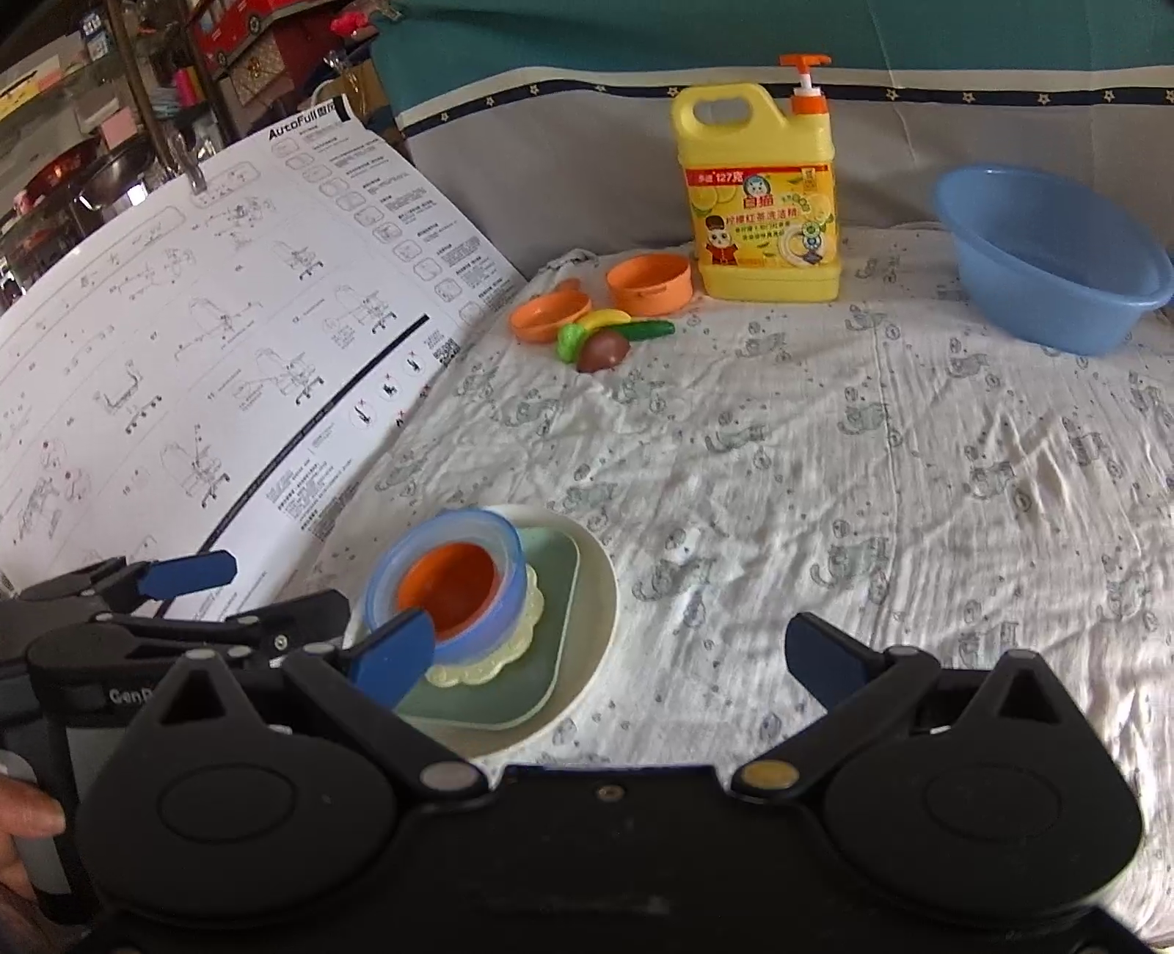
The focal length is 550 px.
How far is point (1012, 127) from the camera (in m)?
0.38
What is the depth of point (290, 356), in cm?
52.4
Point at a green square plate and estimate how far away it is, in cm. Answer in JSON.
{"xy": [507, 700], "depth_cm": 27.7}
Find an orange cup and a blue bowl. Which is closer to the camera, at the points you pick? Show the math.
Orange cup: pixel (666, 293), depth ≈ 52.8 cm
Blue bowl: pixel (1054, 263), depth ≈ 43.9 cm
Compare the depths: 43.9 < 52.8
Closer to the camera: blue bowl
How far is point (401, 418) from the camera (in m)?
0.58
